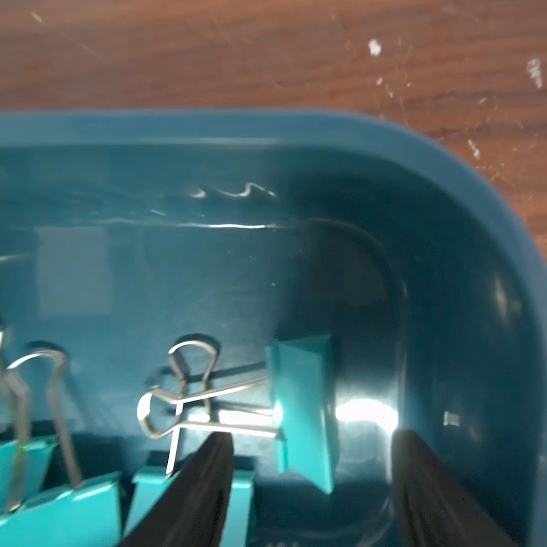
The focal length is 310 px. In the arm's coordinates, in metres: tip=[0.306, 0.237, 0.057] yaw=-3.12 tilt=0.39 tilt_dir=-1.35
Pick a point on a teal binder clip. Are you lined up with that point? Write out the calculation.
Teal binder clip: pixel (70, 515)
Where the gripper would land: (311, 408)
Offset right in the image ≈ -0.097 m
Offset up in the image ≈ -0.043 m
Image right, in the arm's axes = (cos(yaw), sin(yaw)) = (cos(-3.12), sin(-3.12)) = (-1.000, -0.022)
Image up, in the arm's axes = (-sin(yaw), cos(yaw)) = (0.022, -1.000)
Move = offset right × image right + offset up × image up = -0.097 × (-1.000, -0.022) + (-0.043) × (0.022, -1.000) = (0.096, 0.045) m
Target = tip + move = (0.306, 0.237) + (0.096, 0.045) = (0.402, 0.282) m
Distance to move = √(0.096² + 0.045²) = 0.106 m
Lined up (within 0.02 m)? 0.106 ≥ 0.02, so no
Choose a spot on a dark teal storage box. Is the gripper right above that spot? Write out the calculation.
Dark teal storage box: pixel (128, 230)
Where the gripper would land: (311, 408)
Offset right in the image ≈ -0.077 m
Offset up in the image ≈ 0.065 m
Image right, in the arm's axes = (cos(yaw), sin(yaw)) = (cos(-3.12), sin(-3.12)) = (-1.000, -0.022)
Image up, in the arm's axes = (-sin(yaw), cos(yaw)) = (0.022, -1.000)
Move = offset right × image right + offset up × image up = -0.077 × (-1.000, -0.022) + 0.065 × (0.022, -1.000) = (0.078, -0.063) m
Target = tip + move = (0.306, 0.237) + (0.078, -0.063) = (0.384, 0.174) m
Distance to move = √(0.078² + (-0.063)²) = 0.100 m
Lined up (within 0.02 m)? 0.100 ≥ 0.02, so no
